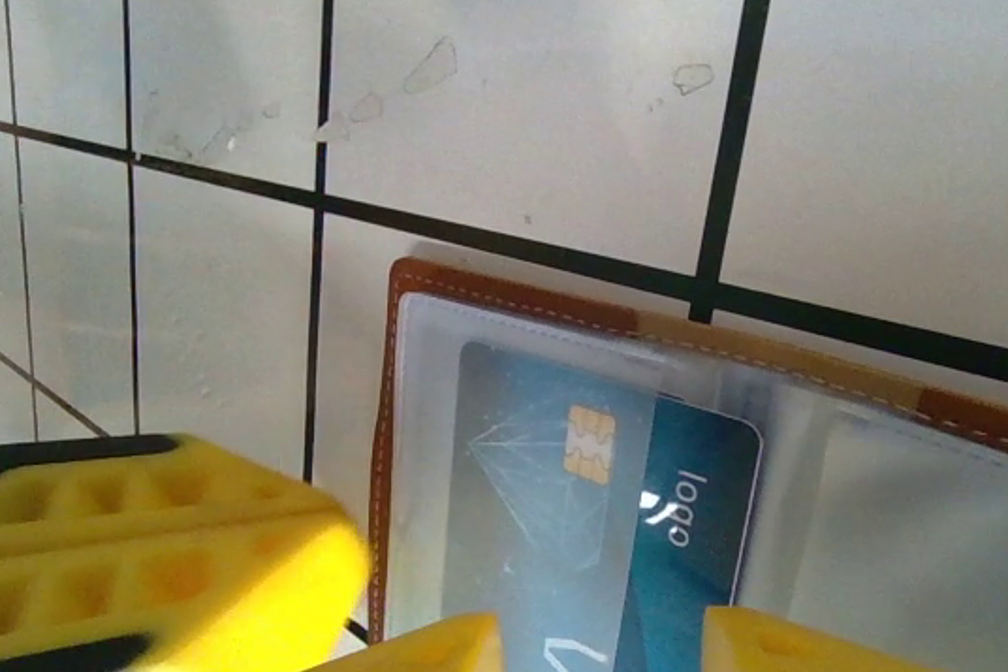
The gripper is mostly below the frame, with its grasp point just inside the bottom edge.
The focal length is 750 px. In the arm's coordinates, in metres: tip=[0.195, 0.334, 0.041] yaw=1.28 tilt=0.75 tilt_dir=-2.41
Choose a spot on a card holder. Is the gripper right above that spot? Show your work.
Card holder: at (999, 546)
Spot straight below the gripper: (681, 599)
Error right in the picture ≈ 0.040 m
Error up in the picture ≈ 0.014 m
Picture right, in the arm's axes = (cos(yaw), sin(yaw)) = (cos(1.28), sin(1.28)) = (0.287, 0.958)
Picture up, in the arm's axes = (-sin(yaw), cos(yaw)) = (-0.958, 0.287)
Move = error right * picture right + error up * picture up = 0.040 * (0.287, 0.958) + 0.014 * (-0.958, 0.287) = (-0.002, 0.042) m
Goal = tip + move = (0.195, 0.334) + (-0.002, 0.042) = (0.193, 0.376) m
Distance to move = sqrt((-0.002)^2 + 0.042^2) = 0.042 m
Lined up (within 0.02 m)? 0.042 >= 0.02, so no
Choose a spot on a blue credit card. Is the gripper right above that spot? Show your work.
Blue credit card: at (602, 494)
Spot straight below the gripper: (681, 599)
Error right in the picture ≈ -0.014 m
Error up in the picture ≈ 0.013 m
Picture right, in the arm's axes = (cos(yaw), sin(yaw)) = (cos(1.28), sin(1.28)) = (0.287, 0.958)
Picture up, in the arm's axes = (-sin(yaw), cos(yaw)) = (-0.958, 0.287)
Move = error right * picture right + error up * picture up = -0.014 * (0.287, 0.958) + 0.013 * (-0.958, 0.287) = (-0.016, -0.010) m
Goal = tip + move = (0.195, 0.334) + (-0.016, -0.010) = (0.179, 0.324) m
Distance to move = sqrt((-0.016)^2 + (-0.010)^2) = 0.019 m
Lined up (within 0.02 m)? 0.019 < 0.02, so yes
